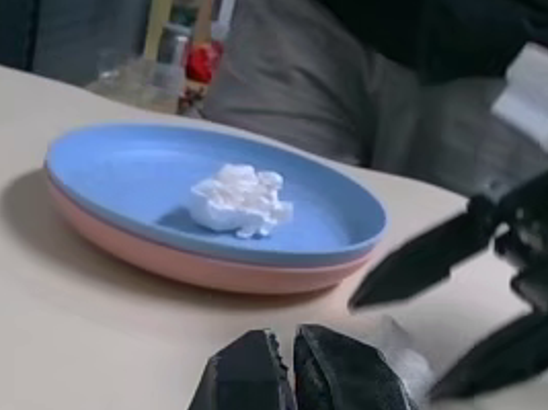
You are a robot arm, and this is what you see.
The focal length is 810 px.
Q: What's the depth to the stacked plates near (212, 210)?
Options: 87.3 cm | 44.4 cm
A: 44.4 cm
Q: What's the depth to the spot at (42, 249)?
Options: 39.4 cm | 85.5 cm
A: 39.4 cm
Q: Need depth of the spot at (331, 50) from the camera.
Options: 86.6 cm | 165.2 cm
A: 86.6 cm
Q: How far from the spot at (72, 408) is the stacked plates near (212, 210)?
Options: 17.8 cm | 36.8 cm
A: 17.8 cm
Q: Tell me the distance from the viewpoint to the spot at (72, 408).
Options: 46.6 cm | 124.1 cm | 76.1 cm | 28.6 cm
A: 28.6 cm
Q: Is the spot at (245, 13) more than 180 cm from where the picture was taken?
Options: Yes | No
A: No
